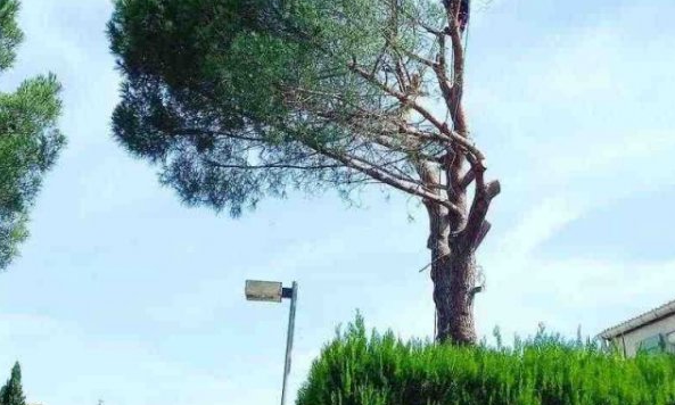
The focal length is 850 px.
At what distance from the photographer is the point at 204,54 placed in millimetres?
10397

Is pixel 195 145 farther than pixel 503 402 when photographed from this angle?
Yes

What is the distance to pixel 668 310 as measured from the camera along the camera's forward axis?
13.7 m

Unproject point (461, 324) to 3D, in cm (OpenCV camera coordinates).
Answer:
(138, 136, 945)

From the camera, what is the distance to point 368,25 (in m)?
9.15

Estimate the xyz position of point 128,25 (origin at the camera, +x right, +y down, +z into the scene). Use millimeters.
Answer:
(-2765, -2339, 11360)

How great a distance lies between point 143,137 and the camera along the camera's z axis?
1176 cm

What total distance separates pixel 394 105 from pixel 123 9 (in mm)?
4110

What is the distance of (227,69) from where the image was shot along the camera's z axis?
959 centimetres

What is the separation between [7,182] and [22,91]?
5.16 ft

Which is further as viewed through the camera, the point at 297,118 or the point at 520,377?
the point at 297,118

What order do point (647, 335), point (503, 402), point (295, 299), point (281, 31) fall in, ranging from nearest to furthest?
point (503, 402)
point (295, 299)
point (281, 31)
point (647, 335)

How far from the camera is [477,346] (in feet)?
18.7

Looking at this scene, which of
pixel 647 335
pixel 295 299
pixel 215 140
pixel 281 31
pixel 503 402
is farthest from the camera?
pixel 647 335

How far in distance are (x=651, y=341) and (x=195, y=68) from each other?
8.83m

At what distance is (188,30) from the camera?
10514mm

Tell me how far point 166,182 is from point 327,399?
7.22 meters

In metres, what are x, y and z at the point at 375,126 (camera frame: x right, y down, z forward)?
(0.44, -0.88, 9.93)

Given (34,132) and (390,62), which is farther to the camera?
(34,132)

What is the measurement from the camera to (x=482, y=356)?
17.4 ft

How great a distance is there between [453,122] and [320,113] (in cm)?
154

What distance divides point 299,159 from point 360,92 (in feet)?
4.42

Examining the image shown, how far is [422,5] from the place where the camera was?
9384mm
